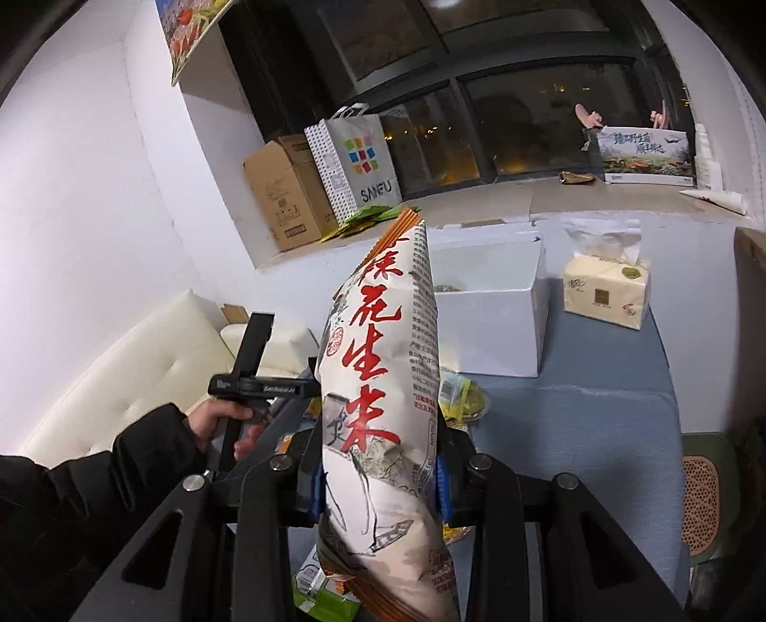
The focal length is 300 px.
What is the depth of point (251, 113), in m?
0.88
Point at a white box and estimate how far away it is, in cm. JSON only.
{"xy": [488, 325], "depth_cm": 31.0}
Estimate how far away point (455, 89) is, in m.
0.74
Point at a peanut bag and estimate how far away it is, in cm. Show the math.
Location: (384, 383)
Edge pixels: (322, 423), (437, 415)
Size in the image = sqrt((437 - 322)**2 + (423 - 415)**2) = 115 px
Actual size ~ 3.5 cm
Distance from the camera = focal length * actual size / size in the image = 300 * 3.5 / 115 = 9.1 cm
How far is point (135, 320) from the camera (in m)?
1.06
